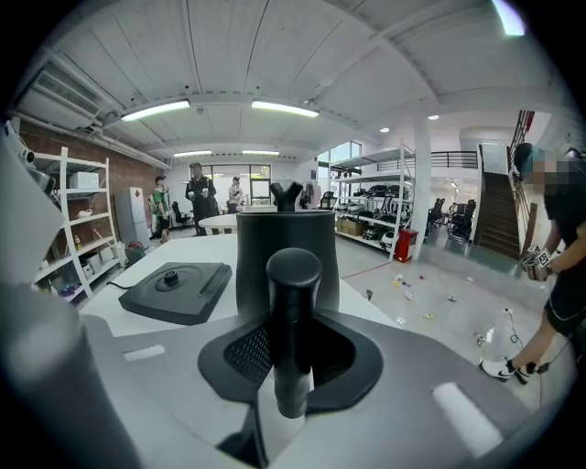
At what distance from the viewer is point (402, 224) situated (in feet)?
6.38

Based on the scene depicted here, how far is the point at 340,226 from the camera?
3.09 m

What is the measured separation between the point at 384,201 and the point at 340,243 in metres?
1.22

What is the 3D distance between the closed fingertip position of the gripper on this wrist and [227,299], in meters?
0.17

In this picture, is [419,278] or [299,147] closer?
[419,278]

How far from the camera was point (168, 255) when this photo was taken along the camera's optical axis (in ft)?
1.33

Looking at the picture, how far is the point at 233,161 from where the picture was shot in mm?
4714

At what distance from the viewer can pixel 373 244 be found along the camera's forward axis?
2.29 m

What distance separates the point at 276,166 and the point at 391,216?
4692mm

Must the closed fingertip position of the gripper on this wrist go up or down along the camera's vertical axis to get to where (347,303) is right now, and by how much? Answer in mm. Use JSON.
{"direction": "down", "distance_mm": 62}

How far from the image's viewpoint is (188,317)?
149mm

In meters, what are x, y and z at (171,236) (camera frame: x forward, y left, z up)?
(3.419, 3.717, 0.087)

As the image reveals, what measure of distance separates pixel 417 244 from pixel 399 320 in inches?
64.77

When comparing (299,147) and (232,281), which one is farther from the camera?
(299,147)

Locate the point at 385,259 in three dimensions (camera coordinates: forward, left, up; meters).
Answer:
(2.000, -1.496, -0.326)

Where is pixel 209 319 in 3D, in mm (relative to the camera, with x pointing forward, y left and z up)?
(172, 127, -119)

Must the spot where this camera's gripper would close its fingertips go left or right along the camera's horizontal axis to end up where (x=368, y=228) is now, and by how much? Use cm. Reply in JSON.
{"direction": "right", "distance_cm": 151.3}

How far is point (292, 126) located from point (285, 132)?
366 mm

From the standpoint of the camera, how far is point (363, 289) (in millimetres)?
1356

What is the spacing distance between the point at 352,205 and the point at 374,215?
66.4 centimetres

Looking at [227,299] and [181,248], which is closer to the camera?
[227,299]

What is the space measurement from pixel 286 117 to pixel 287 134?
85.3 centimetres

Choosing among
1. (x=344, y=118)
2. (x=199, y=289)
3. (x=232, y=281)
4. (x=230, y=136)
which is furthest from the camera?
(x=230, y=136)

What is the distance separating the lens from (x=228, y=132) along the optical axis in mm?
2932

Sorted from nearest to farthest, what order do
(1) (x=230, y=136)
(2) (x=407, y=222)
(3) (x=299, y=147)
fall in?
(2) (x=407, y=222), (1) (x=230, y=136), (3) (x=299, y=147)

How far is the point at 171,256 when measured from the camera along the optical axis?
1.298ft

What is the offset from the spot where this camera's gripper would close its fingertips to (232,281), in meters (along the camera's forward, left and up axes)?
(0.170, 0.125, -0.037)
